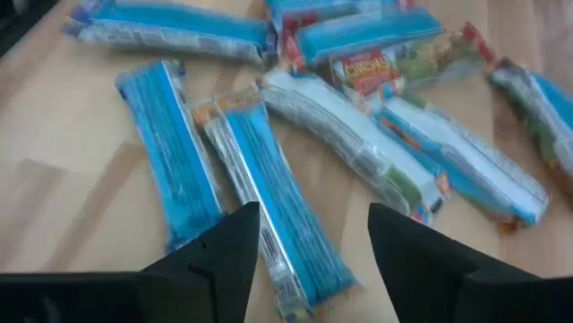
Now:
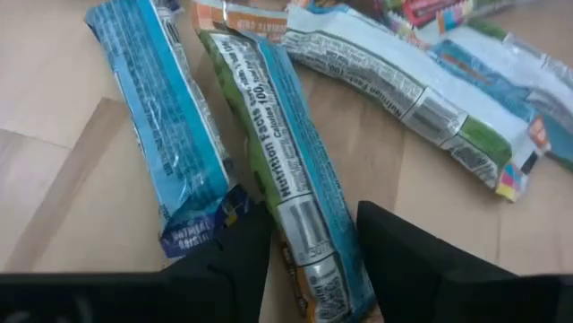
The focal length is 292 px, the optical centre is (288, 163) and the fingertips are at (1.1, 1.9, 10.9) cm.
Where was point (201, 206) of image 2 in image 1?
[198, 225]
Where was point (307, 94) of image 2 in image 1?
[284, 137]
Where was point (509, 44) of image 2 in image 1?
[428, 112]
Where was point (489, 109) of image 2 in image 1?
[407, 162]
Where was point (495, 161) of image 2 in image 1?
[408, 200]
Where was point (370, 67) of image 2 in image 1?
[327, 122]
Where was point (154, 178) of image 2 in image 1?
[164, 203]
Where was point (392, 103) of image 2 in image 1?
[341, 150]
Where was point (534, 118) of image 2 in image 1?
[440, 173]
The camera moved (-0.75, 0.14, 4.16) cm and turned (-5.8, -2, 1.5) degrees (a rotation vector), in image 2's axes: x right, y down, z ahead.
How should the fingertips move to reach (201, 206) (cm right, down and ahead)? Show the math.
Match in image 1: (198, 225)
Lens distortion: small, but the point shifts too little to triangulate reliably
Depth ≈ 9.9 cm
Right of the camera = (x - centre x) × depth / focal length = (201 - 288) × 9.9 / 292 = -2.9 cm
Down from the camera = (y - centre y) × depth / focal length = (206 - 163) × 9.9 / 292 = 1.5 cm
From the fingertips = (right, down, depth) - fingertips = (-2.9, 1.5, 9.9) - (1.1, 1.9, 10.9) = (-4.0, -0.4, -1.0) cm
Between the fingers? maybe
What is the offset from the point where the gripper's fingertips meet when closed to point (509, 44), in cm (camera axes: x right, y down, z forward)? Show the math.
Match in image 1: (428, 112)
Lens distortion: small
Corrected for the turn = (428, 112) rotated by (5.8, 2, -1.5) degrees = (443, 76)
Parallax in x = 443 - 509 = -66 px
Pixels from centre = 443 - 288 = 155 px
Depth = (focal length × move right - pixels from centre × move ahead) / parallax = (292 × (-0.75) - 155 × 4.16) / (-66) = (-219 - 644.8) / (-66) = -863.8 / (-66) = 13.1 cm
Right of the camera ≈ 10.1 cm
Down from the camera ≈ -5.4 cm
From the fingertips = (right, down, depth) - fingertips = (10.1, -5.4, 13.1) - (1.1, 1.9, 10.9) = (9.0, -7.3, 2.2) cm
Between the fingers? no
